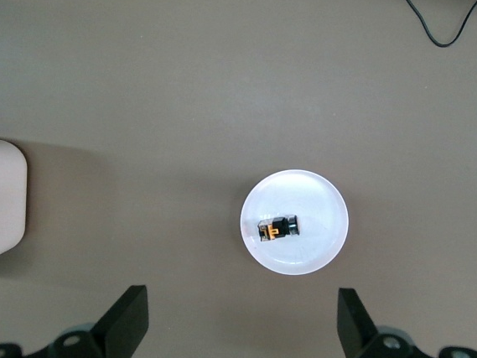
the white plate near column 299, row 193 left-right relation to gripper = Right.
gripper advance needed to reach the white plate near column 299, row 193 = 402 mm.
